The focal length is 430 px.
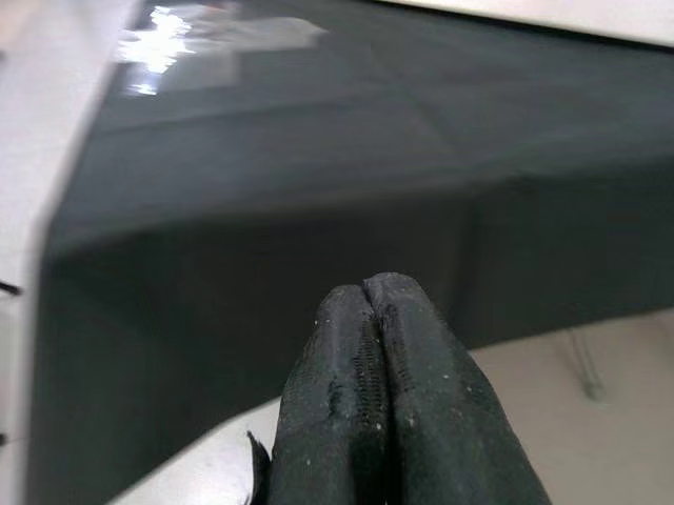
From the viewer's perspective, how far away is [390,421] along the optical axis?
6.1 centimetres

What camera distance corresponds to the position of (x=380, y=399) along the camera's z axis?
6.2 cm

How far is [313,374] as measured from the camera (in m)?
0.065

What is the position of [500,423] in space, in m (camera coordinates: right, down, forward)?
(0.022, 0.024, 0.059)

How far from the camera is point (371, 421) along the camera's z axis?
5.8cm

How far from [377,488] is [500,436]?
0.018m

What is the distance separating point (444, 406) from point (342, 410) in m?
0.014

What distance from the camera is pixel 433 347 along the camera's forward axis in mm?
67

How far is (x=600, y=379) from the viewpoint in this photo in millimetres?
873

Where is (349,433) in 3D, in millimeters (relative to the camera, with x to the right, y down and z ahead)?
(1, 24, 56)

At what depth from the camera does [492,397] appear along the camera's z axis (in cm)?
6.3

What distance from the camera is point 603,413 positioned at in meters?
0.824

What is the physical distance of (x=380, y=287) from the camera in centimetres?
8.5

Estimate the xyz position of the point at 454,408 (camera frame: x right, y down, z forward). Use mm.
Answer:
(15, 21, 58)
